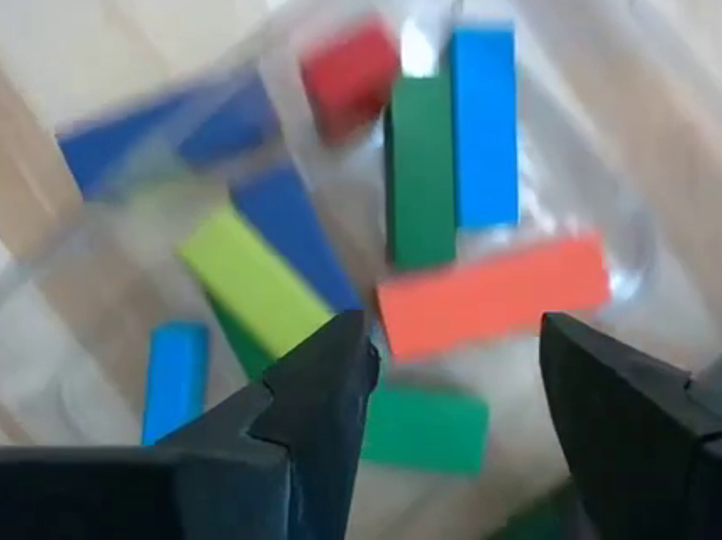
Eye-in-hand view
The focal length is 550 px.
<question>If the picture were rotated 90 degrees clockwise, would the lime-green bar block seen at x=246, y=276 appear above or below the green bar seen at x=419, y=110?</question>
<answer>Above</answer>
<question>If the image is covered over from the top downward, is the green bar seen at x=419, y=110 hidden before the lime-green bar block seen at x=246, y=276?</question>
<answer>Yes</answer>
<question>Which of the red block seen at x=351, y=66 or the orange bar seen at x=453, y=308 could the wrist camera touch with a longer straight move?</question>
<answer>The orange bar</answer>
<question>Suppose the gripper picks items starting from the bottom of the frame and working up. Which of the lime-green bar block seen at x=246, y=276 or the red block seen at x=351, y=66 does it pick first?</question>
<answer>The lime-green bar block</answer>
